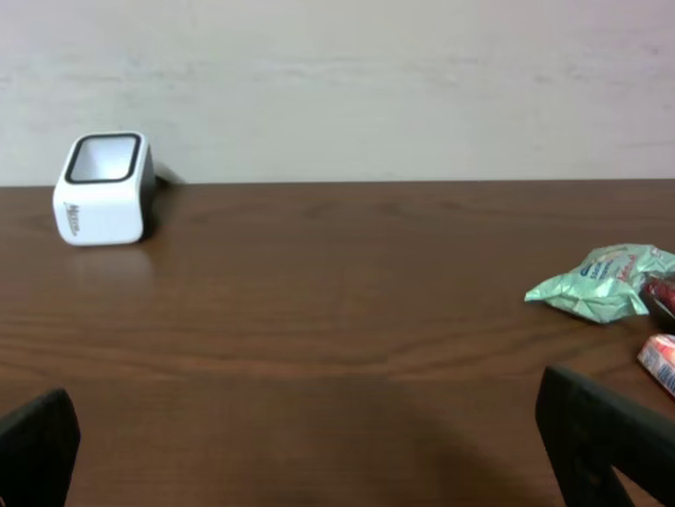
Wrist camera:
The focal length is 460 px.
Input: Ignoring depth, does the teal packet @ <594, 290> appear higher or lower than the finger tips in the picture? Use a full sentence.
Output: The teal packet @ <594, 290> is higher in the picture.
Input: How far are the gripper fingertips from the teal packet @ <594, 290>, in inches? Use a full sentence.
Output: Measured from the fingertips, the teal packet @ <594, 290> is 13.4 in away.
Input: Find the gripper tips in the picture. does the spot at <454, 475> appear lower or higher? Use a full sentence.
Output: The spot at <454, 475> is lower in the picture.
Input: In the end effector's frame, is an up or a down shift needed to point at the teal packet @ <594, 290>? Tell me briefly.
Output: You'd move down.
